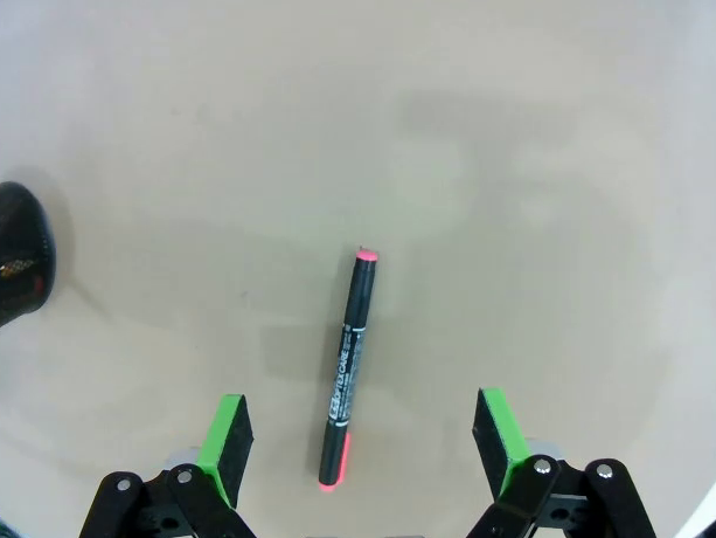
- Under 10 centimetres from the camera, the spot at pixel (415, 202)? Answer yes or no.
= No
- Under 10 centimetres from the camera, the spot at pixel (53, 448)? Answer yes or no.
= No
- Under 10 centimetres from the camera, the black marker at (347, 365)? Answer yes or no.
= No
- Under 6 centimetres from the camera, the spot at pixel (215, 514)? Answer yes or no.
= No
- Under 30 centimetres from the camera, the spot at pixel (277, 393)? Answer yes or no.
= Yes
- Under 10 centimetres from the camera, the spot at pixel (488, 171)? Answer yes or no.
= No
